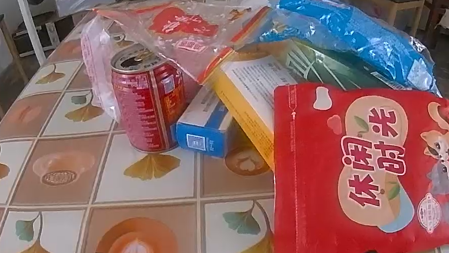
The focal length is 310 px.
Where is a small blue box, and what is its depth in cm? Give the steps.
Position in the image: (204, 128)
Opposite edges: (185, 110), (232, 143)
Apparent size = √((232 - 185)² + (143 - 110)²) = 57 px
Actual size ≈ 5.4 cm
Distance from the camera = focal length · actual size / apparent size = 310 · 5.4 / 57 = 29.4 cm
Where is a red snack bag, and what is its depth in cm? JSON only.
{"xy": [379, 169], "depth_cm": 22.0}
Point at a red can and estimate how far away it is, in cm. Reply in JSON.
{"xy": [148, 85], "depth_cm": 24.5}
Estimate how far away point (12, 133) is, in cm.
32.2
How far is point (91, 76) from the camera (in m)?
0.300
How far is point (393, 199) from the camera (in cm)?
21.2
